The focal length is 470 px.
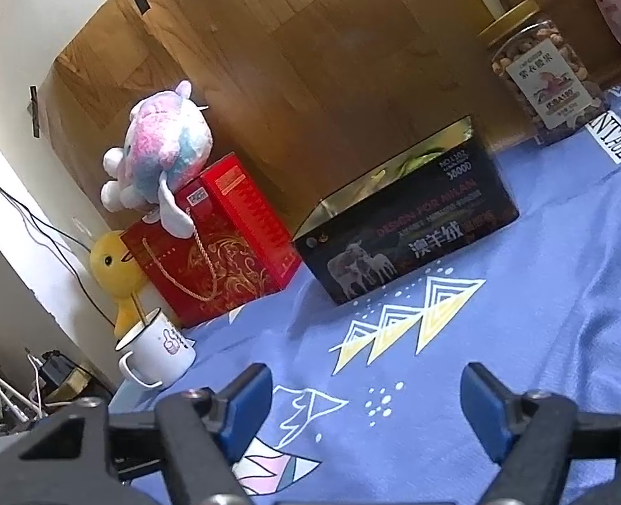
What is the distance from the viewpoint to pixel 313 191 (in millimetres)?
700

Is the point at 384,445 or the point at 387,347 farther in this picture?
the point at 387,347

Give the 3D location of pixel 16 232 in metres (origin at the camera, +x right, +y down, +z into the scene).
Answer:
(-0.603, -0.042, 0.829)

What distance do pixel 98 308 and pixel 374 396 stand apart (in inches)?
30.96

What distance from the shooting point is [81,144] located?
772 mm

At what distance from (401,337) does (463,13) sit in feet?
1.370

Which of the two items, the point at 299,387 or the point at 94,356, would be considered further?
the point at 94,356

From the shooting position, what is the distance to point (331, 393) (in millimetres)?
345

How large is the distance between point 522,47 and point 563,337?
1.171 feet

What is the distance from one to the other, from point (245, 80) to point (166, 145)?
0.153 m

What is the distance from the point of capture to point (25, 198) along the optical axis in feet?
2.826

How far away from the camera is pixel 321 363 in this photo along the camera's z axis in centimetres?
39.5

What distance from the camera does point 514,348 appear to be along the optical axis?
0.832 feet

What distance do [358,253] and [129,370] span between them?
0.338 metres

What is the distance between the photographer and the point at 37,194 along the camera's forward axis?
87.2 centimetres

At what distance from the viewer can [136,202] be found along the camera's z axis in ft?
2.135

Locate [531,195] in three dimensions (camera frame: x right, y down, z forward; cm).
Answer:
(20.1, -5.4, 39.8)

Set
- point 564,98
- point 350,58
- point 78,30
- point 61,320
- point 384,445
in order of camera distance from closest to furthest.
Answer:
point 384,445 → point 564,98 → point 350,58 → point 78,30 → point 61,320

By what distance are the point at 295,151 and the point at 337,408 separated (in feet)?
1.434

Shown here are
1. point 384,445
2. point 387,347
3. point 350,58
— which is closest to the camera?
point 384,445

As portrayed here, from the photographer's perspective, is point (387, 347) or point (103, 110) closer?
point (387, 347)

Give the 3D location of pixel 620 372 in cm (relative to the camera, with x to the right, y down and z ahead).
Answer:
(14.6, 5.8, 18.4)

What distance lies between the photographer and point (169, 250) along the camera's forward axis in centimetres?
67.1
